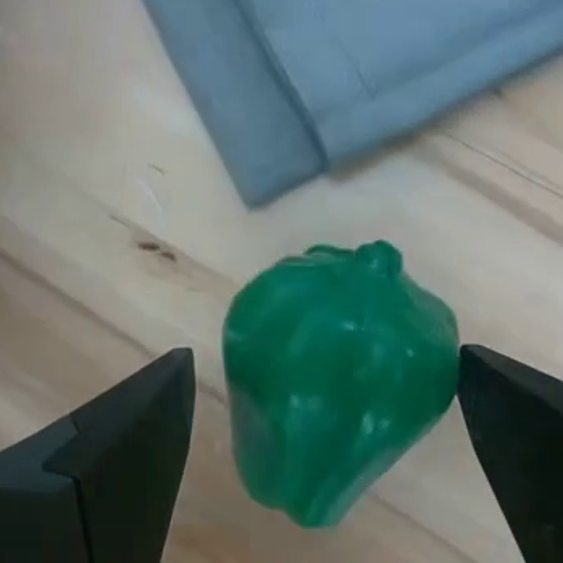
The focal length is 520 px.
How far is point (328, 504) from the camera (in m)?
0.097
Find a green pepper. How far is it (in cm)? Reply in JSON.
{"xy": [339, 400], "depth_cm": 9.0}
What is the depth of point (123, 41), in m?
0.139
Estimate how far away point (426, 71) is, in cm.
11.9
